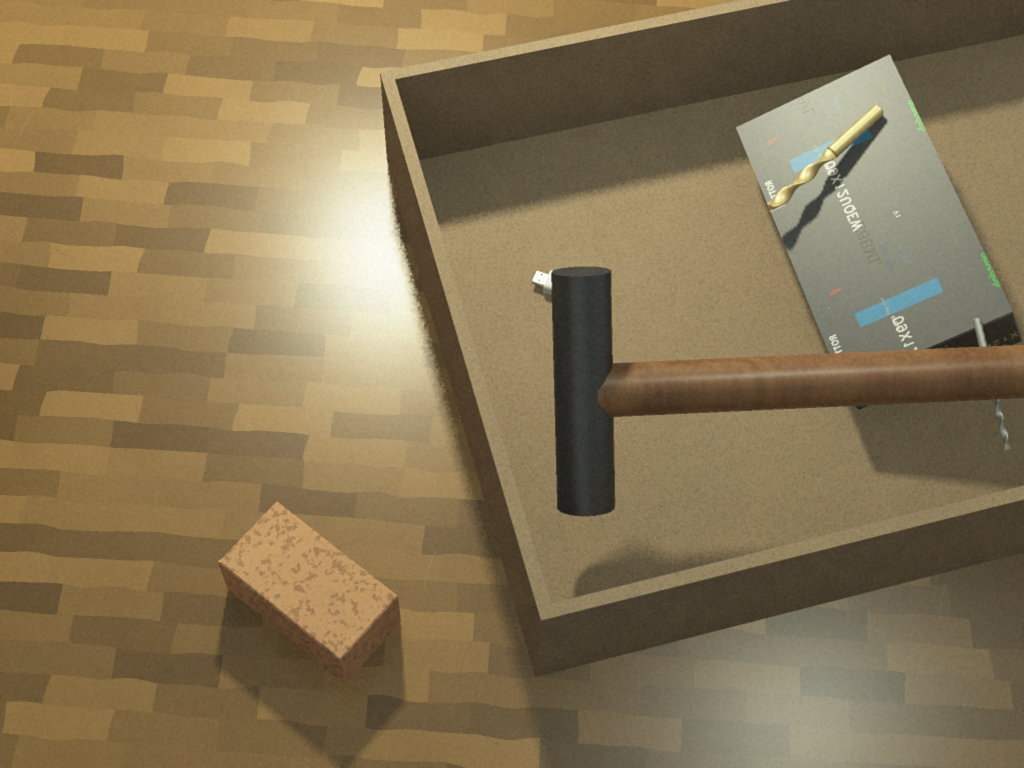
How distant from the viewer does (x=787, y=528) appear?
31.32 inches

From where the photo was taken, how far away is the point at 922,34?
0.917 m

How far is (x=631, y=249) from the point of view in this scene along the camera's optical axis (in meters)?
0.869

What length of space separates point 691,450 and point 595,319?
0.382 feet

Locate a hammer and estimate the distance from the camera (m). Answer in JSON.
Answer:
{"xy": [724, 384], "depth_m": 0.740}

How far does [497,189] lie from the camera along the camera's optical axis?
2.906ft

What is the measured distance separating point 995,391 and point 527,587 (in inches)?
9.11

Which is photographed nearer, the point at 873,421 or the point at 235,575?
the point at 235,575

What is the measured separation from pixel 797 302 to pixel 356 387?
0.758ft

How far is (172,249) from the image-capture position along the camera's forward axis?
2.846 ft

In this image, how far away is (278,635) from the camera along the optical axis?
768 millimetres

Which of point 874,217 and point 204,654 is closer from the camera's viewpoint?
point 204,654

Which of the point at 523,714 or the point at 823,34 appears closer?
the point at 523,714

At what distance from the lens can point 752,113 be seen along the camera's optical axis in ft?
2.996

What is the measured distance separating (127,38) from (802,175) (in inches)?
15.28

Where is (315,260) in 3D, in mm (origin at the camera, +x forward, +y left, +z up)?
(866, 103, 65)

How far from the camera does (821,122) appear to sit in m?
0.848

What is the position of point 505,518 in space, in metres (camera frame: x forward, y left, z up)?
(0.736, 0.003, -0.060)
